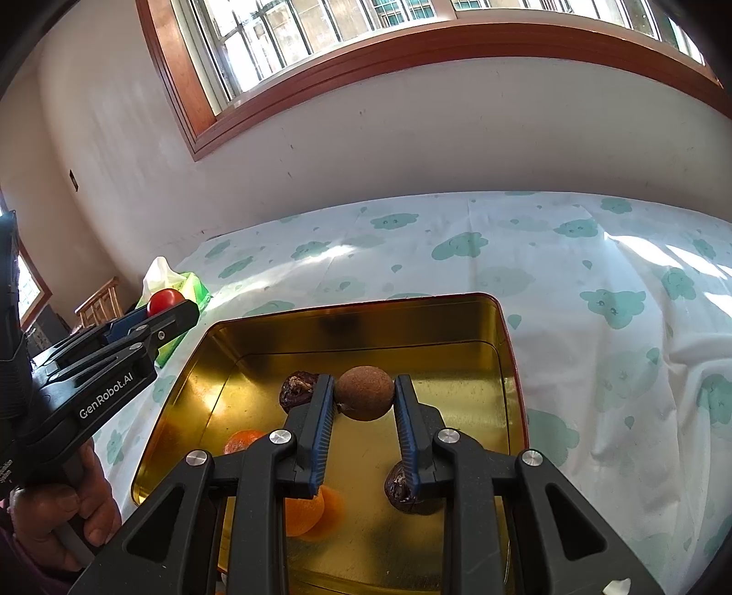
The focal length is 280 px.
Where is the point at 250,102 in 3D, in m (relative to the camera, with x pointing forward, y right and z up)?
(0.479, -0.262, 0.483)

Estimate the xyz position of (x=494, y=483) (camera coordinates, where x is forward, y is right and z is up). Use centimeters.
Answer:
(6.2, 3.6, -4.8)

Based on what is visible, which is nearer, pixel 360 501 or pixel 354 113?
pixel 360 501

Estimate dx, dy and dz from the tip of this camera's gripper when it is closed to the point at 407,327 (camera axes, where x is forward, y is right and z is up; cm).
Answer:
(6.6, 2.9, 2.6)

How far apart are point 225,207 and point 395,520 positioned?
2.966 feet

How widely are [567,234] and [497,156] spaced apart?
248 mm

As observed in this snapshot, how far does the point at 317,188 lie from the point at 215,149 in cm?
35.4

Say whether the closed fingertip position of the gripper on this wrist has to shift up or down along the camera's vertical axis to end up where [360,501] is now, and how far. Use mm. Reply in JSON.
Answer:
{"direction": "down", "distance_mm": 74}

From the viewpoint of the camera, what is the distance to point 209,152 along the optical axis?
2.044 ft

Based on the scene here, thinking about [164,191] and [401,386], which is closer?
[401,386]

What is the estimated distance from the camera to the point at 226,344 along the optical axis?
240mm

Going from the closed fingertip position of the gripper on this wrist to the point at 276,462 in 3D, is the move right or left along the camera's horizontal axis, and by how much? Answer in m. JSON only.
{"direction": "left", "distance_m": 0.026}

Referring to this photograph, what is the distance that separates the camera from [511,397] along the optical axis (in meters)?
0.13

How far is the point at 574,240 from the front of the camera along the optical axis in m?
0.24

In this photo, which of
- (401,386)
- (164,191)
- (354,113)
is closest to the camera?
(401,386)

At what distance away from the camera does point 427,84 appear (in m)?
0.36

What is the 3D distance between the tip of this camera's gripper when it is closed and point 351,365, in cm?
8.8

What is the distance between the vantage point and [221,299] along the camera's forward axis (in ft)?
1.21

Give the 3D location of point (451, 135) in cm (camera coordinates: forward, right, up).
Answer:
(41.9, 15.8, 31.9)

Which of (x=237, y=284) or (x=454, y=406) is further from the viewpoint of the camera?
(x=237, y=284)

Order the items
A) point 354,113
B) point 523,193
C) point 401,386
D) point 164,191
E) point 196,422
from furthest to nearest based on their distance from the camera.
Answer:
point 164,191, point 354,113, point 523,193, point 196,422, point 401,386

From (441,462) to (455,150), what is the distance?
0.52 metres

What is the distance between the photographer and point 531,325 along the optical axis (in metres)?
0.19

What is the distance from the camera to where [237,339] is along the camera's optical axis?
0.24 m

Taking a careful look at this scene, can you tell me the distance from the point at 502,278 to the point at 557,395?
0.12 metres

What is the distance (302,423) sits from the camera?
3.41 inches

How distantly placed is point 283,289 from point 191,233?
89.4cm
